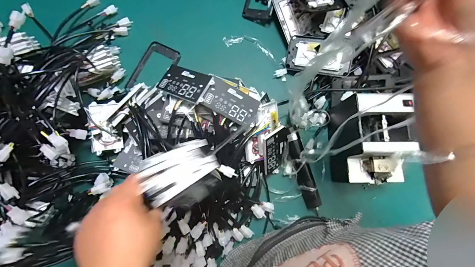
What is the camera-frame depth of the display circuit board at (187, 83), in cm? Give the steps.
Edge pixels: (162, 77), (204, 89)
True size across the view ≈ 8.6 cm
Size in the image = √((204 - 162)² + (89 - 77)²) = 44 px
Focal length ≈ 230 px
Distance from the camera = focal length × true size / size in the image = 230 × 8.6 / 44 = 45.0 cm
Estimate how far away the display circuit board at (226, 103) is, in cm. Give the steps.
Edge pixels: (207, 88), (256, 114)
True size across the view ≈ 10.7 cm
Size in the image = √((256 - 207)² + (114 - 88)²) = 55 px
Distance from the camera = focal length × true size / size in the image = 230 × 10.7 / 55 = 44.7 cm
